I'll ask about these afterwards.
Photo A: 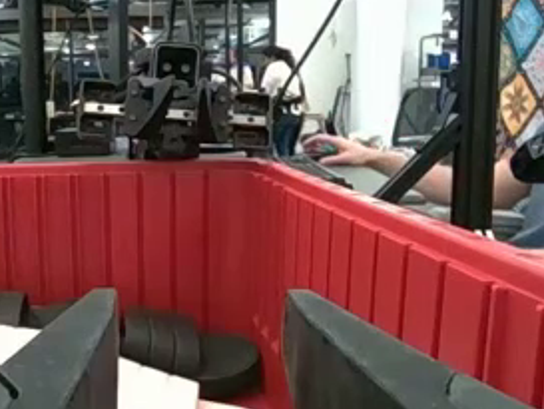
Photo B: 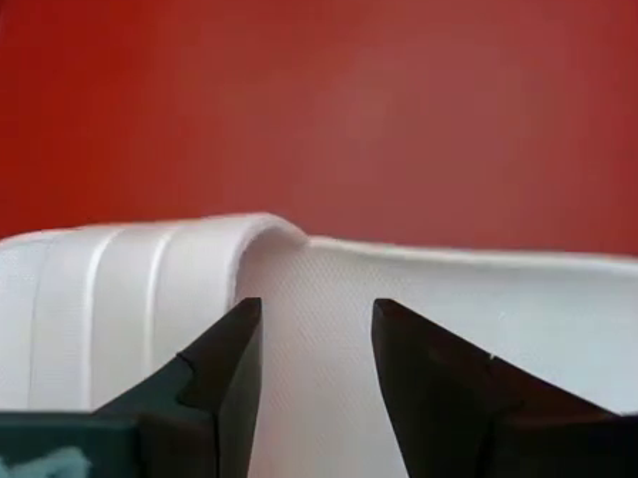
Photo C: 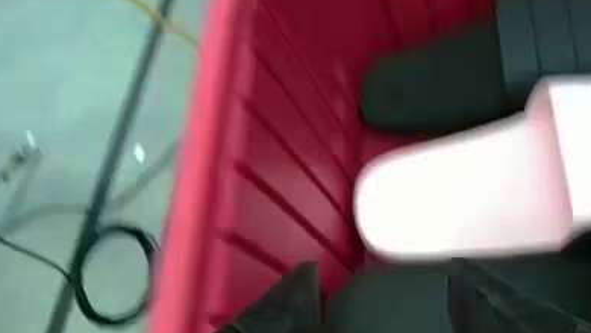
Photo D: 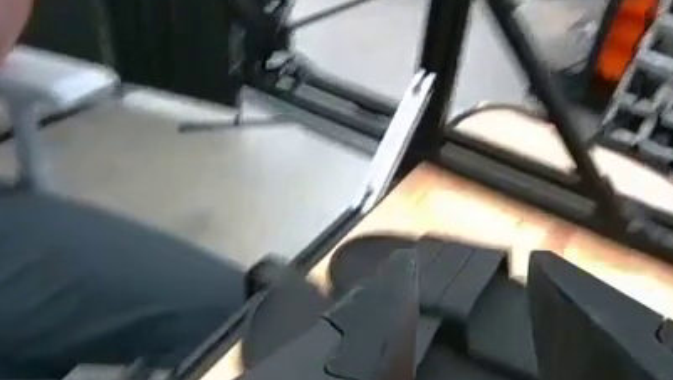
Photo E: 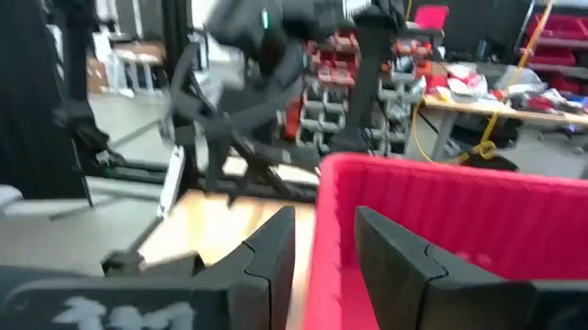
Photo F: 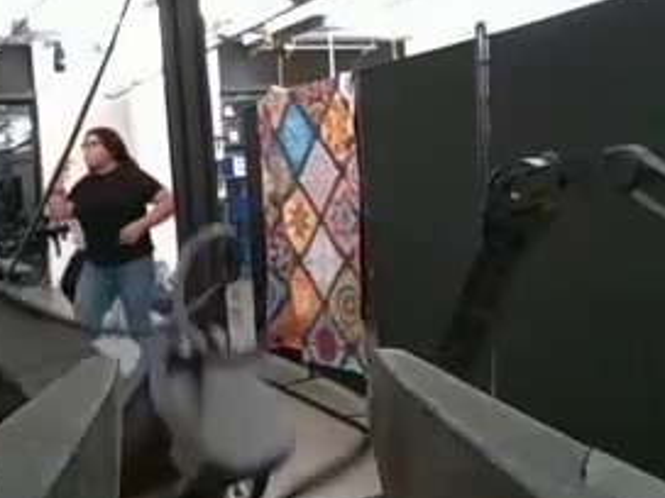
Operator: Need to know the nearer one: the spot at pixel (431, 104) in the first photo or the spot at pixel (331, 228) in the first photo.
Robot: The spot at pixel (331, 228) in the first photo.
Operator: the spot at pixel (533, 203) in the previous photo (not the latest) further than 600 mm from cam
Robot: No.
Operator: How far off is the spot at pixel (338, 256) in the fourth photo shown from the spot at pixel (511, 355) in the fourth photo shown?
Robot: Approx. 155 mm.
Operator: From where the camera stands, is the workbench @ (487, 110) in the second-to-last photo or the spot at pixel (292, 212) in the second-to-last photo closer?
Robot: The spot at pixel (292, 212) in the second-to-last photo.
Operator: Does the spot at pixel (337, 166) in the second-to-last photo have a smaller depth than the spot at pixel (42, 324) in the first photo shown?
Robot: Yes.
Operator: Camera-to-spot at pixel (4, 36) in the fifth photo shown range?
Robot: Approx. 1424 mm.
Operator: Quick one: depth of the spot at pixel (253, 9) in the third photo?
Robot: Approx. 207 mm.
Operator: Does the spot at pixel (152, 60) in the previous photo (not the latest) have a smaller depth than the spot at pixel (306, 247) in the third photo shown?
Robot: No.
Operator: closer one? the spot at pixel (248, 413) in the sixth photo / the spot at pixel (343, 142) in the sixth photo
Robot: The spot at pixel (248, 413) in the sixth photo.
